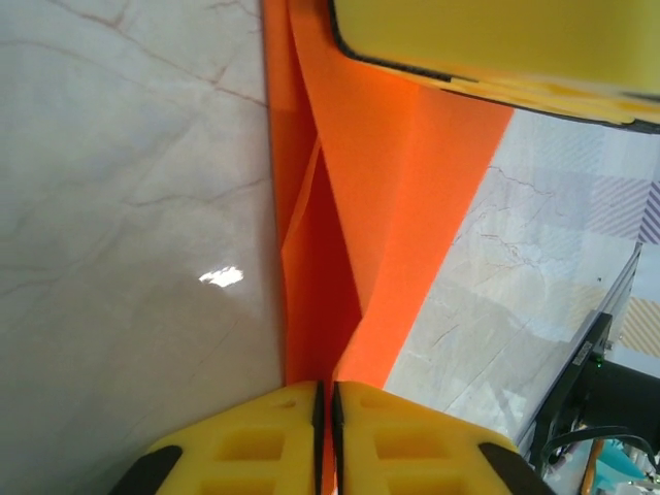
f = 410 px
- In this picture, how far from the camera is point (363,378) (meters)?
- 0.108 m
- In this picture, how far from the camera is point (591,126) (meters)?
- 0.225 m
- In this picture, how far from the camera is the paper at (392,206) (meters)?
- 0.088 m
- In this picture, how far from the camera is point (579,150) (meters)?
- 0.216 m
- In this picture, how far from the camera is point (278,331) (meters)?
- 0.082 m
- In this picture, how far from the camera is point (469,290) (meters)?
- 0.150 m
